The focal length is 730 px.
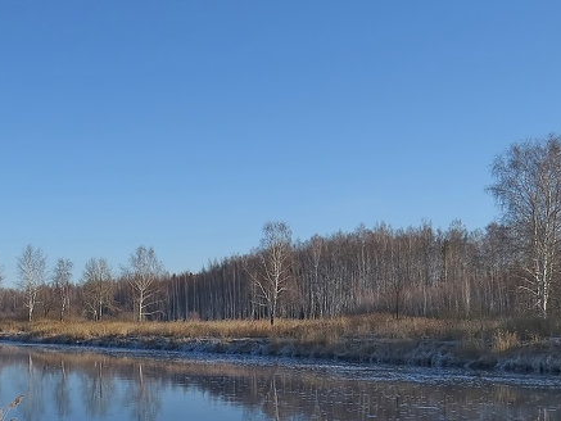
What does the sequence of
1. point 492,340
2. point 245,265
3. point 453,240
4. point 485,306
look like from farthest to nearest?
point 245,265 → point 453,240 → point 485,306 → point 492,340

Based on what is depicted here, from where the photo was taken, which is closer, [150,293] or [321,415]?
[321,415]

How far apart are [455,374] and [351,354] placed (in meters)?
5.62

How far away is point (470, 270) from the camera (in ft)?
185

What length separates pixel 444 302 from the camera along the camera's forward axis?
4443 centimetres

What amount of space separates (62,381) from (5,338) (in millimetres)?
27359

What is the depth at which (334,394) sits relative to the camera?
16.4 metres

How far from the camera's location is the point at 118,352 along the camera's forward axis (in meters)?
32.8

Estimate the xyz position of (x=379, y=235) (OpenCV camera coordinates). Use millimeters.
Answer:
(8587, 2557, 68301)

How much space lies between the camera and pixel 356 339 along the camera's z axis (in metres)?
28.4

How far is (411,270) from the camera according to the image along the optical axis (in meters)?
57.4

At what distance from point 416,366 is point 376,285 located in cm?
3275

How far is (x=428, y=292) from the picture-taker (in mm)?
47733

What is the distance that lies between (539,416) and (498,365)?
8986 millimetres

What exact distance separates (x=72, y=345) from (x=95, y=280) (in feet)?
79.0

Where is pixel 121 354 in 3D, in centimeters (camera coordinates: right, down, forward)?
(-699, 637, 3105)

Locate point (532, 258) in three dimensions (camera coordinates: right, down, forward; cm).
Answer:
(955, 205, 3024)

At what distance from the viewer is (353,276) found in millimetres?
58201

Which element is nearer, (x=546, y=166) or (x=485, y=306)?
(x=546, y=166)

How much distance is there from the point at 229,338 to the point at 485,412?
69.6 feet

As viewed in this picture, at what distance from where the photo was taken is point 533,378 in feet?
65.9

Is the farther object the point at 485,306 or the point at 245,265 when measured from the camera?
the point at 245,265

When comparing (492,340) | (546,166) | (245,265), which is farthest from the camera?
(245,265)
